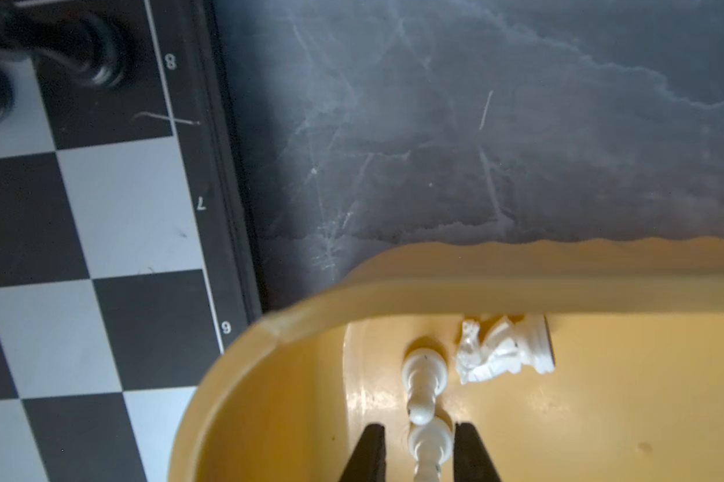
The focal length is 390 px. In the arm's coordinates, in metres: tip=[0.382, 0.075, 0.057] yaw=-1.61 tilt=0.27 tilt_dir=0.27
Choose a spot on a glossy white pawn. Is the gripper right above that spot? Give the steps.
Glossy white pawn: pixel (426, 456)
Where the gripper would land: (422, 365)
Gap right in the image ≈ 0.002 m
Gap up in the image ≈ -0.025 m
Image right, in the arm's axes = (cos(yaw), sin(yaw)) = (cos(-1.61), sin(-1.61)) = (-0.039, -0.999)
Image up, in the arm's axes = (-sin(yaw), cos(yaw)) = (0.999, -0.039)
Move = gap right × image right + gap up × image up = 0.002 × (-0.039, -0.999) + (-0.025) × (0.999, -0.039) = (-0.025, -0.001) m
Target = tip + move = (0.382, 0.075) + (-0.025, -0.001) = (0.357, 0.074) m
Distance to move = √((-0.025)² + (-0.001)²) = 0.025 m
Lined up (within 0.02 m)? 0.025 ≥ 0.02, so no
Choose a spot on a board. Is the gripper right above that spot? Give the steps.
Board: pixel (27, 245)
Where the gripper would land: (422, 365)
Gap right in the image ≈ -0.116 m
Gap up in the image ≈ 0.039 m
Image right, in the arm's axes = (cos(yaw), sin(yaw)) = (cos(-1.61), sin(-1.61)) = (-0.039, -0.999)
Image up, in the arm's axes = (-sin(yaw), cos(yaw)) = (0.999, -0.039)
Move = gap right × image right + gap up × image up = -0.116 × (-0.039, -0.999) + 0.039 × (0.999, -0.039) = (0.043, 0.114) m
Target = tip + move = (0.382, 0.075) + (0.043, 0.114) = (0.425, 0.189) m
Distance to move = √(0.043² + 0.114²) = 0.122 m
Lined up (within 0.02 m)? 0.122 ≥ 0.02, so no
